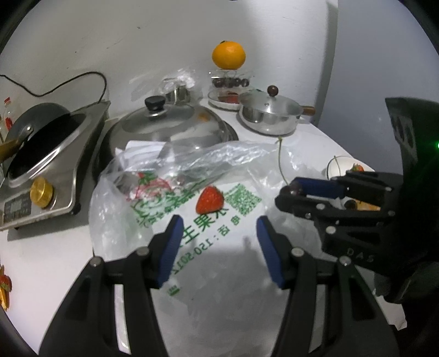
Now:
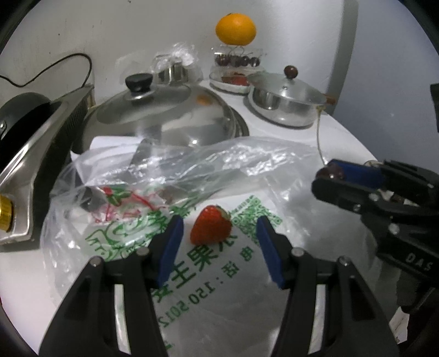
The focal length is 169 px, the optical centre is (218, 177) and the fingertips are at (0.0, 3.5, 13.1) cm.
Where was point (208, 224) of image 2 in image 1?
[207, 201]
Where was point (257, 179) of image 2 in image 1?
[244, 172]
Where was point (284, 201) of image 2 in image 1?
[263, 186]
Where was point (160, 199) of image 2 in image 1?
[176, 182]
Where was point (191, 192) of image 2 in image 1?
[196, 178]
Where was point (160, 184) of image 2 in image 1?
[176, 171]
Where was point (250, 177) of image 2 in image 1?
[238, 171]
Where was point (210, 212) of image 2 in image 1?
[209, 193]
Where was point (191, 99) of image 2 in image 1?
[194, 116]
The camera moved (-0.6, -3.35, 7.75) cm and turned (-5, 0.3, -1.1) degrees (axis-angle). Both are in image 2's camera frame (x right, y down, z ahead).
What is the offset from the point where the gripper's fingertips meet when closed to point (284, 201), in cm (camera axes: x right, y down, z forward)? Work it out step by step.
Same point in image 1: (263, 186)
Lens distortion: small
Without the rotation = (263, 186) rotated by (5, -0.3, 1.1) degrees = (262, 172)
Disparity in y = 172 - 201 = -29 px
Pixels from centre = 172 - 177 = -5 px
Depth = (focal length · move down - pixels from centre · move ahead) / disparity = (169 · (-3.35) - (-5) · 7.75) / (-29) = (-566.15 - (-38.75)) / (-29) = -527.4 / (-29) = 18.2 cm
Right of the camera ≈ 7.6 cm
Down from the camera ≈ 2.8 cm
From the fingertips = (right, down, depth) - fingertips = (7.6, 2.8, 18.2) - (0.0, 3.5, 13.1) = (7.6, -0.7, 5.1) cm
If I closed now, would that point be between the fingertips? no
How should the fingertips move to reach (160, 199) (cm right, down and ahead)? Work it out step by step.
Same point in image 1: (176, 182)
Lens distortion: small
Without the rotation = (176, 182) rotated by (5, -0.3, 1.1) degrees = (175, 166)
Disparity in y = 166 - 199 = -33 px
Pixels from centre = 166 - 177 = -11 px
Depth = (focal length · move down - pixels from centre · move ahead) / disparity = (169 · (-3.35) - (-11) · 7.75) / (-33) = (-566.15 - (-85.25)) / (-33) = -480.9 / (-33) = 14.6 cm
Right of the camera ≈ -5.3 cm
Down from the camera ≈ 2.0 cm
From the fingertips = (right, down, depth) - fingertips = (-5.3, 2.0, 14.6) - (0.0, 3.5, 13.1) = (-5.3, -1.5, 1.5) cm
If I closed now, would that point be between the fingertips? no
